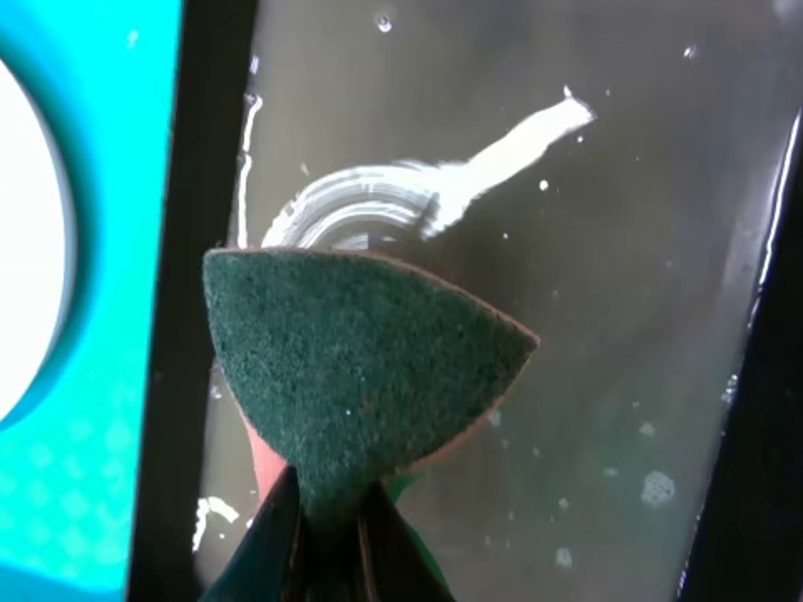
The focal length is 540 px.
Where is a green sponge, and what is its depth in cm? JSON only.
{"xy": [373, 360], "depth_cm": 8.8}
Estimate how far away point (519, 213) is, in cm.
17.6
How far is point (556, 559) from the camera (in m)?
0.189
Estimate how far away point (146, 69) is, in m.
0.197
